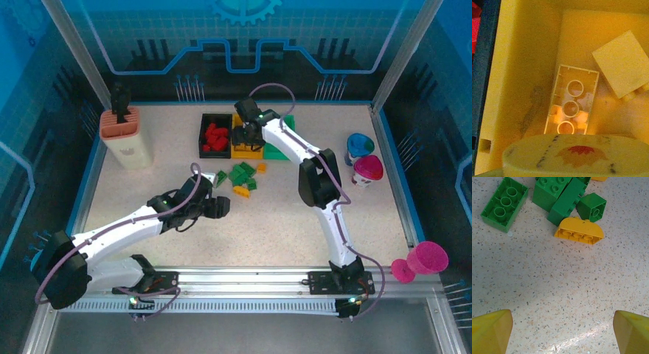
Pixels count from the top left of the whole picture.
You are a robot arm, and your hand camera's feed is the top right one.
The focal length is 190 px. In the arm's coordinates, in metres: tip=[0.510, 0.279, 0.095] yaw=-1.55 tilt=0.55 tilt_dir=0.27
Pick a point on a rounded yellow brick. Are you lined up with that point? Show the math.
Rounded yellow brick: pixel (580, 171)
Going straight down, the gripper lands at: (579, 176)
Offset right in the picture ≈ 0.004 m
Offset up in the picture ≈ 0.011 m
Picture right, in the arm's axes = (cos(yaw), sin(yaw)) = (cos(-1.55), sin(-1.55)) = (0.021, -1.000)
Picture up, in the arm's axes = (-sin(yaw), cos(yaw)) = (1.000, 0.021)
Move = offset right × picture right + offset up × picture up = 0.004 × (0.021, -1.000) + 0.011 × (1.000, 0.021) = (0.011, -0.004) m
New position = tip + move = (0.510, 0.279) + (0.011, -0.004) = (0.521, 0.275) m
Distance to move = √(0.011² + (-0.004)²) = 0.012 m
Lined up (within 0.02 m)? 0.012 < 0.02, so yes
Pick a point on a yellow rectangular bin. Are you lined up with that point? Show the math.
Yellow rectangular bin: pixel (522, 60)
Going straight down, the gripper lands at: (579, 176)
Offset right in the picture ≈ -0.034 m
Offset up in the picture ≈ 0.062 m
Picture right, in the arm's axes = (cos(yaw), sin(yaw)) = (cos(-1.55), sin(-1.55)) = (0.021, -1.000)
Picture up, in the arm's axes = (-sin(yaw), cos(yaw)) = (1.000, 0.021)
Move = offset right × picture right + offset up × picture up = -0.034 × (0.021, -1.000) + 0.062 × (1.000, 0.021) = (0.061, 0.035) m
New position = tip + move = (0.510, 0.279) + (0.061, 0.035) = (0.571, 0.314) m
Distance to move = √(0.061² + 0.035²) = 0.070 m
Lined up (within 0.02 m)? 0.070 ≥ 0.02, so no
